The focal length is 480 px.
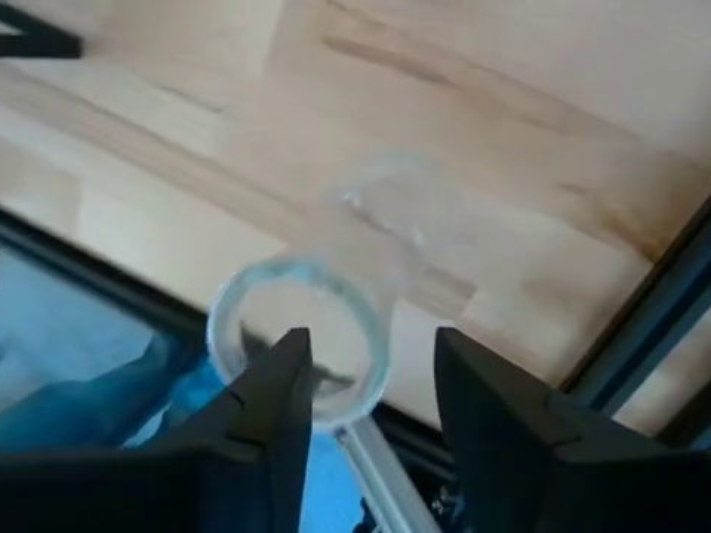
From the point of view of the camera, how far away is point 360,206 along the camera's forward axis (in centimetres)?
25.7

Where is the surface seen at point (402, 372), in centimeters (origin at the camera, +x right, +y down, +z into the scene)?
(2.8, 6.4, 29.3)

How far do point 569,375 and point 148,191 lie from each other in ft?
0.859

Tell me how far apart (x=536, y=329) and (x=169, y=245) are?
0.722ft

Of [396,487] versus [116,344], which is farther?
[116,344]

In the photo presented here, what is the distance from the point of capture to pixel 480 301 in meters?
0.260

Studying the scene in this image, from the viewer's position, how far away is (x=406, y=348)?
286 millimetres

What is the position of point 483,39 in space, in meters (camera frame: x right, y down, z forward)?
(0.057, -0.101, 0.215)

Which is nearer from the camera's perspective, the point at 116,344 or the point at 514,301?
the point at 514,301

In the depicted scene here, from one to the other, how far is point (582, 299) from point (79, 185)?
0.302m

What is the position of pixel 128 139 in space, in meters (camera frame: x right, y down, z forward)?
(-0.132, -0.074, 0.273)

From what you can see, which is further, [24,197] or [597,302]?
[24,197]

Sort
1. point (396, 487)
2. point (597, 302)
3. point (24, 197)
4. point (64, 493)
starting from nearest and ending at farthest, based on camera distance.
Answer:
point (64, 493) → point (396, 487) → point (597, 302) → point (24, 197)

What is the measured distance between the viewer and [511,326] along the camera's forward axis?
0.859ft

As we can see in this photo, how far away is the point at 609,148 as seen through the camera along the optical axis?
0.219 metres

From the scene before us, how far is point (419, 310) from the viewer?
0.273m

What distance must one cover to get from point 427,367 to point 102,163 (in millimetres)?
231

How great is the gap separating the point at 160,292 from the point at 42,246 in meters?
0.086

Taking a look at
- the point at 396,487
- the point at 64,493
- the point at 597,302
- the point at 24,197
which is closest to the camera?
the point at 64,493

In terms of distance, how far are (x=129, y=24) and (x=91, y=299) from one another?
173 millimetres

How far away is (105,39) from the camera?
25.3 centimetres

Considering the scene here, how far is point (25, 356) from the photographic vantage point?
349 mm

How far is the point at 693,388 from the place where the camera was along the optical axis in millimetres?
247
